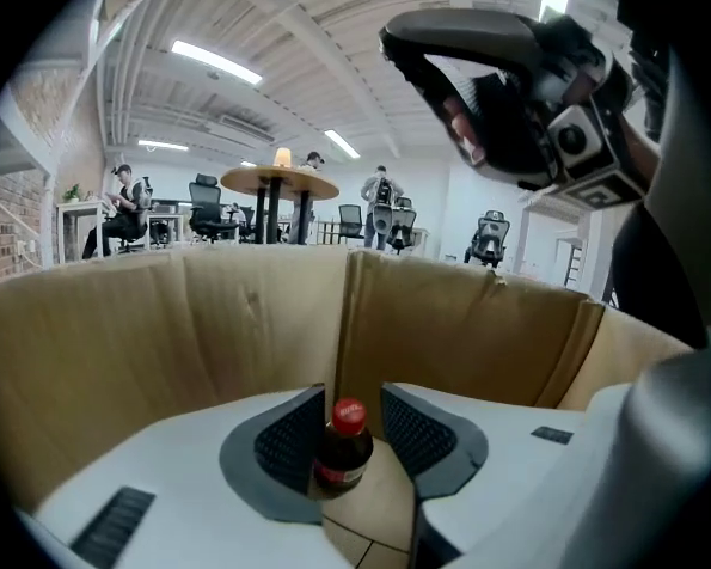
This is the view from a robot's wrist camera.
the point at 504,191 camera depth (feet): 9.9
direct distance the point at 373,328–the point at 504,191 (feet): 15.6
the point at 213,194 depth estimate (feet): 6.4
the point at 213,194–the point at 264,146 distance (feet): 8.7
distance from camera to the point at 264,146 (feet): 11.5
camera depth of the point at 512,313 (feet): 0.5
